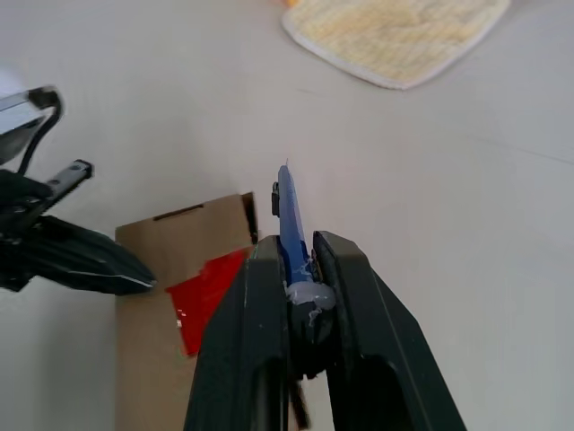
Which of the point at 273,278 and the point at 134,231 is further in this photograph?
the point at 134,231

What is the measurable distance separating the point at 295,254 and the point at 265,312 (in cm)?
2.4

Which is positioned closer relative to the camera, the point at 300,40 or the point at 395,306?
the point at 395,306

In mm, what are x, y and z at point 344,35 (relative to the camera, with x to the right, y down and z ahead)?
(71, -206, 401)

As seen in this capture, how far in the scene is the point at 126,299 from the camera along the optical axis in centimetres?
20.1

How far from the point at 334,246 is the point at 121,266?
0.143 m

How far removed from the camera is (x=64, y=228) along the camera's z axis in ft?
0.615

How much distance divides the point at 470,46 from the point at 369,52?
0.349ft

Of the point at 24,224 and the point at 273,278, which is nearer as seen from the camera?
the point at 273,278

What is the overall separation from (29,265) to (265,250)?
0.526ft

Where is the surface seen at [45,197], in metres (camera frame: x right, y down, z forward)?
(-0.125, -0.009, 0.184)

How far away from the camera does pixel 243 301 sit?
0.217ft

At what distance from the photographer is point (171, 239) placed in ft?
0.706

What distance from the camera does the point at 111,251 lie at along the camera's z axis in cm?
18.9

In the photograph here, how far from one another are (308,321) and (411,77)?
354 millimetres

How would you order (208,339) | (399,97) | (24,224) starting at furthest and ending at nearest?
(399,97) → (24,224) → (208,339)

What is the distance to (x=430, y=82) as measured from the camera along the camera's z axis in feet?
1.176

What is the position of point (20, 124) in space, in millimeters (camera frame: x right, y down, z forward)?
(-127, -44, 168)

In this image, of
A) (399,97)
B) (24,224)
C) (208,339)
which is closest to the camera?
(208,339)

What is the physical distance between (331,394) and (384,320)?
0.76 inches

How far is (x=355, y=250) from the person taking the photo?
8.1cm

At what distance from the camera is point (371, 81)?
36.3 cm

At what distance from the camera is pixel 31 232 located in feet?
0.592
